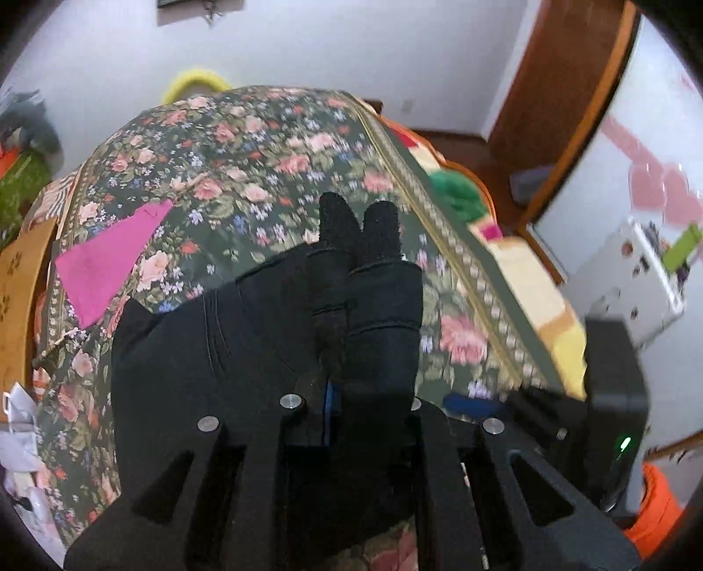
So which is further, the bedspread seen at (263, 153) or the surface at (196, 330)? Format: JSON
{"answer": "bedspread seen at (263, 153)"}
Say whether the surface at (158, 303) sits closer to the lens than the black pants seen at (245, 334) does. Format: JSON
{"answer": false}
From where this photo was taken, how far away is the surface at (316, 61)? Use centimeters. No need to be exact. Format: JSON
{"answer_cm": 105}
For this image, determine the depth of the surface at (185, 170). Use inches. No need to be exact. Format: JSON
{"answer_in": 17}
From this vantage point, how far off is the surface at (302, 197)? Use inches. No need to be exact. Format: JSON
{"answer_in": 15}
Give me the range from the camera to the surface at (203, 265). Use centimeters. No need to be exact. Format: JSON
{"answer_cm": 27}
